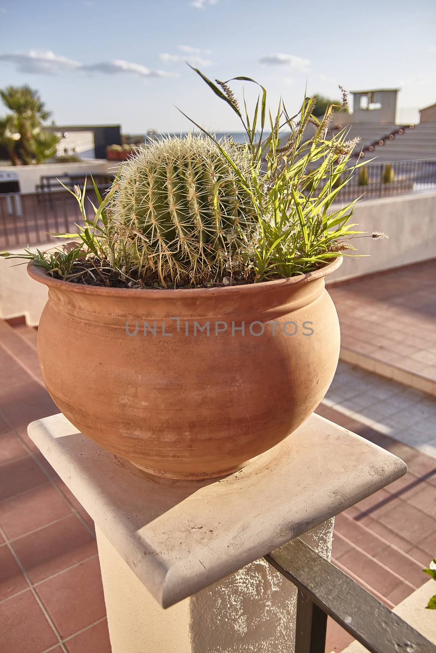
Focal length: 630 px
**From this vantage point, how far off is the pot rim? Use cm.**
74.3cm

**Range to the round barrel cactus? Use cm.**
82.3cm

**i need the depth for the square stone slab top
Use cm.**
87.0cm

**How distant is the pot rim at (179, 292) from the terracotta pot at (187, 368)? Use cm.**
9.5cm

